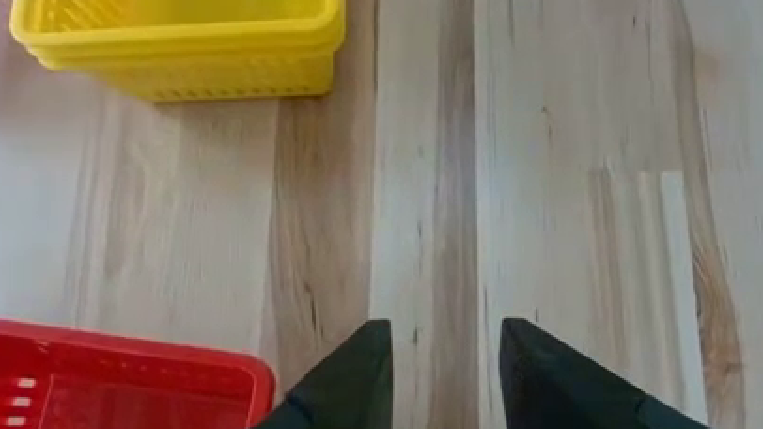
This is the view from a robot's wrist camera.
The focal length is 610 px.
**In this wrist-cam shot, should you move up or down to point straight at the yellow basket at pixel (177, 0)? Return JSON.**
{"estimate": "up"}

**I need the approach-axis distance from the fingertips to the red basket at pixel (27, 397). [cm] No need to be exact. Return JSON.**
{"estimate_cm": 10}

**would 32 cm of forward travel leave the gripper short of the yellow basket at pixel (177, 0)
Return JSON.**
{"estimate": false}

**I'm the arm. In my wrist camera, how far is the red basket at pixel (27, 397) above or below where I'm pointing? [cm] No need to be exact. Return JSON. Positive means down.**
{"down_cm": 8}

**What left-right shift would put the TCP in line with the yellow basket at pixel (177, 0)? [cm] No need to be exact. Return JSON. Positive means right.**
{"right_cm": -12}

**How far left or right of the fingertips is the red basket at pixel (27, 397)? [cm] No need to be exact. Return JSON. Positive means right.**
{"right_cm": -15}

